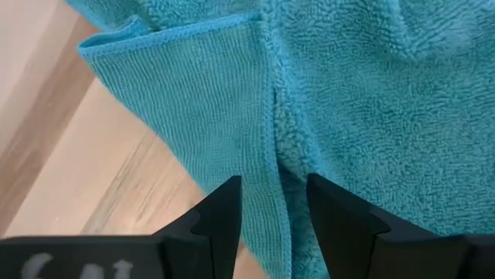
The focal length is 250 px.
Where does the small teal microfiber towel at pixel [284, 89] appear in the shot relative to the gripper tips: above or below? above
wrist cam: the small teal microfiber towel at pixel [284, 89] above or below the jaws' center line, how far up by 3.8 centimeters
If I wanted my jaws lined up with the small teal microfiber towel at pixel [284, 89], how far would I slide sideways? right by 0.6 centimeters
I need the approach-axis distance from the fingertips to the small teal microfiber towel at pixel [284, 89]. 2.4 centimeters
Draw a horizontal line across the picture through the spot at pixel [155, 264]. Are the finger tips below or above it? above
